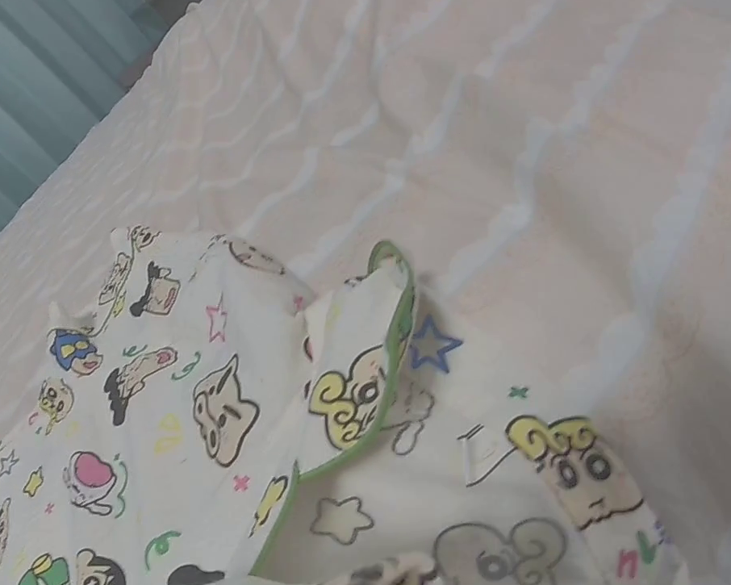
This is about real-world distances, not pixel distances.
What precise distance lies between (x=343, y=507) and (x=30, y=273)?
601mm

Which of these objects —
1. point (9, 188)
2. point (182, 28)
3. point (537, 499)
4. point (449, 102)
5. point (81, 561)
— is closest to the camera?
point (537, 499)

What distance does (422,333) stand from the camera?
7.29 inches

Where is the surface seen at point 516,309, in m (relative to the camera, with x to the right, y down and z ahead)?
(0.065, 0.005, 0.187)

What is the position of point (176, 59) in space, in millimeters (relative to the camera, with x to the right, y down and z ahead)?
(-280, -409, 637)

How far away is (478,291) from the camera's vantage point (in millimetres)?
199

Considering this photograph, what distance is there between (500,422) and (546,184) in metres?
0.123

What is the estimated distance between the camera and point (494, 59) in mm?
287

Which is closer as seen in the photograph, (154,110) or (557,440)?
(557,440)

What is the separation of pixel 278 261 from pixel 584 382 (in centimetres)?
17.5

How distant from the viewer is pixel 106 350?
26.0 centimetres

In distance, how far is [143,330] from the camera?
0.256 m

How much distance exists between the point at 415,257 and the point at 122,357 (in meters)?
0.195

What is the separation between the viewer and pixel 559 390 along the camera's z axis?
15.5 cm

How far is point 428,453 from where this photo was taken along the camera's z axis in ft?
0.473

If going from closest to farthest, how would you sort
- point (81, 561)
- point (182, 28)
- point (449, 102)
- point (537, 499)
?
point (537, 499)
point (81, 561)
point (449, 102)
point (182, 28)

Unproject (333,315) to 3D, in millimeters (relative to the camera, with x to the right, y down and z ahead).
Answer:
(-13, 9, 182)

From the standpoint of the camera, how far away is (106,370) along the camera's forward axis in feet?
0.798

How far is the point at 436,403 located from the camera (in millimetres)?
159

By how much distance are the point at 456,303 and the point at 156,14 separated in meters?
1.572

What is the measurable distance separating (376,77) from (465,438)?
28.3 cm

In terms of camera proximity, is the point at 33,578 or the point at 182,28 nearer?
the point at 33,578

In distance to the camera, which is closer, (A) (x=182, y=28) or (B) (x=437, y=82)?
(B) (x=437, y=82)
